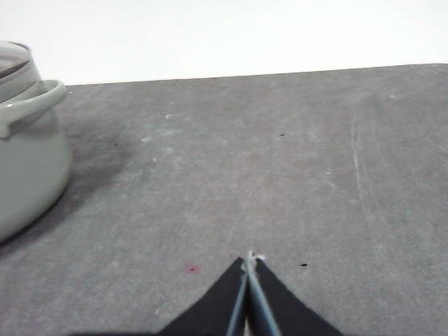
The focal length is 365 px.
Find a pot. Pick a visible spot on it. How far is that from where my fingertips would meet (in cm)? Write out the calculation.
Where the fingertips would meet: pixel (251, 265), depth ≈ 13.4 cm
Pot: pixel (18, 154), depth ≈ 30.7 cm
Ahead = object depth - fingertip depth = 30.7 - 13.4 = 17.3 cm
Right of the fingertips ≈ -19.5 cm
Down from the fingertips ≈ -5.9 cm
Straight-line distance = sqrt(ahead^2 + right^2 + down^2) = sqrt(17.3^2 + (-19.5)^2 + (-5.9)^2) = 26.7 cm
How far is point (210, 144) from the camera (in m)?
0.48
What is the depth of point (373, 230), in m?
0.32
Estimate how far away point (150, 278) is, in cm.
29.0
